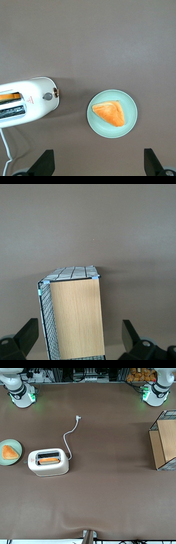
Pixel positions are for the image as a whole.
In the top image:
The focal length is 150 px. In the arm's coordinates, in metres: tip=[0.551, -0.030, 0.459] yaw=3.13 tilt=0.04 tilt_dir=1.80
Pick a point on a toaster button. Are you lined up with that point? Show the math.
Toaster button: pixel (47, 96)
Where the gripper would land: (107, 90)
Offset right in the image ~ -0.177 m
Offset up in the image ~ 0.003 m
Image right, in the arm's axes = (cos(yaw), sin(yaw)) = (cos(3.13), sin(3.13)) = (-1.000, 0.012)
Image up, in the arm's axes = (-sin(yaw), cos(yaw)) = (-0.012, -1.000)
Move = offset right * image right + offset up * image up = -0.177 * (-1.000, 0.012) + 0.003 * (-0.012, -1.000) = (0.177, -0.005) m
New position = tip + move = (0.551, -0.030) + (0.177, -0.005) = (0.728, -0.035) m
Distance to move = sqrt(0.177**2 + (-0.005)**2) = 0.177 m
Lined up (within 0.02 m)? 0.177 >= 0.02, so no
